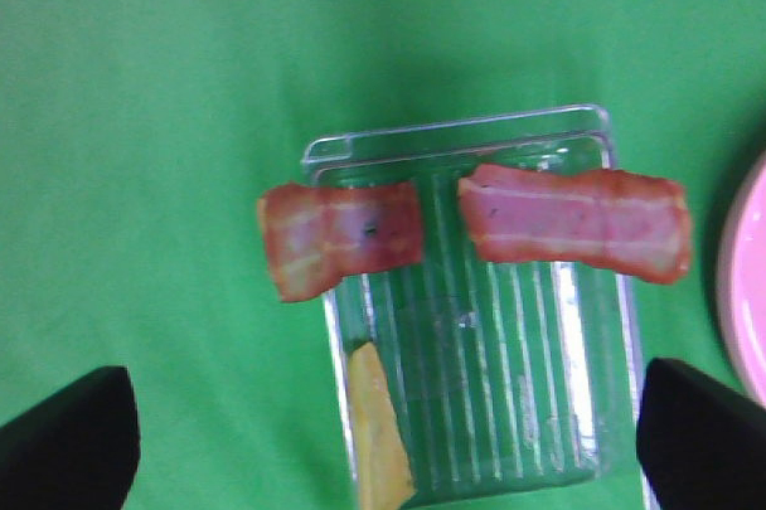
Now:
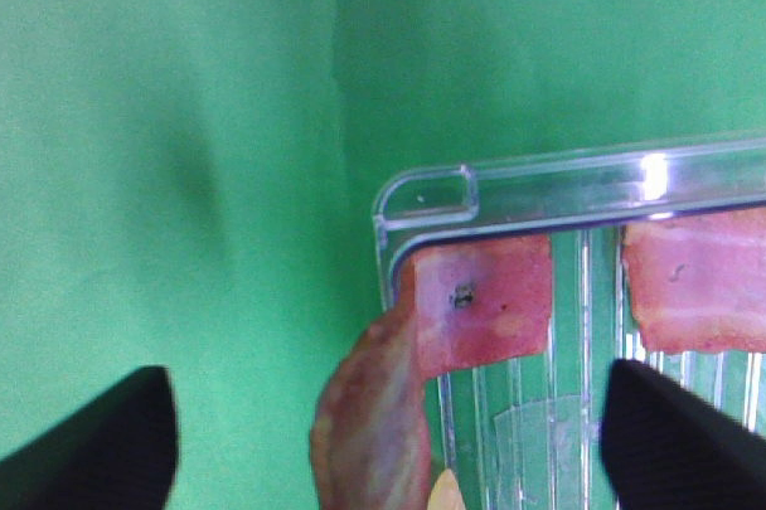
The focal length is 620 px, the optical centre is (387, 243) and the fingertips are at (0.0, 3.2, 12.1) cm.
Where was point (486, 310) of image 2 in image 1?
[383, 236]
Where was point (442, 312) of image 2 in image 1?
[358, 238]
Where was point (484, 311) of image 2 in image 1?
[382, 237]
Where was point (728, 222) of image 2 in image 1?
[520, 183]
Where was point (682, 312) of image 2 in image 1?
[498, 237]
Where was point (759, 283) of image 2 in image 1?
[542, 219]
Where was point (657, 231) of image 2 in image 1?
[476, 188]
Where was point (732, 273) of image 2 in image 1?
[526, 213]
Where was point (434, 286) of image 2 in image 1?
[351, 222]
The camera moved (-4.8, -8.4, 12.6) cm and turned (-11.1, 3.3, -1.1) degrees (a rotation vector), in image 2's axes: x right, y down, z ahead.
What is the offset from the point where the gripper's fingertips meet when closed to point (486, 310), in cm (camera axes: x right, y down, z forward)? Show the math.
Same point in image 1: (383, 236)
Lens distortion: small
With the camera's turn undone = (383, 236) rotated by (11.1, -3.3, 1.1) degrees = (348, 113)
Parallax in y = 113 - 310 = -197 px
Pixels from centre = 113 - 243 = -130 px
Depth = (focal length · move down - pixels from centre · move ahead) / parallax = (620 · (-8.4) - (-130) · 12.6) / (-197) = (-5208 - (-1638)) / (-197) = -3570 / (-197) = 18.1 cm
Right of the camera = (x - centre x) · depth / focal length = (486 - 387) · 18.1 / 620 = 2.9 cm
Down from the camera = (y - centre y) · depth / focal length = (310 - 243) · 18.1 / 620 = 2.0 cm
Offset = (right, down, depth) - fingertips = (2.9, 2.0, 18.1) - (0.0, 3.2, 12.1) = (2.9, -1.2, 6.0) cm
Would closing now pinch that exact spot? no
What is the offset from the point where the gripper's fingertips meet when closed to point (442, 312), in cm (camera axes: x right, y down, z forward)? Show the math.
Same point in image 1: (358, 238)
Lens distortion: small
With the camera's turn undone = (358, 238) rotated by (11.1, -3.3, 1.1) degrees = (322, 115)
Parallax in y = 115 - 312 = -197 px
Pixels from centre = 115 - 243 = -128 px
Depth = (focal length · move down - pixels from centre · move ahead) / parallax = (620 · (-8.4) - (-128) · 12.6) / (-197) = (-5208 - (-1612.8)) / (-197) = -3595.2 / (-197) = 18.2 cm
Right of the camera = (x - centre x) · depth / focal length = (442 - 387) · 18.2 / 620 = 1.6 cm
Down from the camera = (y - centre y) · depth / focal length = (312 - 243) · 18.2 / 620 = 2.0 cm
Offset = (right, down, depth) - fingertips = (1.6, 2.0, 18.2) - (0.0, 3.2, 12.1) = (1.6, -1.2, 6.1) cm
Would closing now pinch that exact spot? no
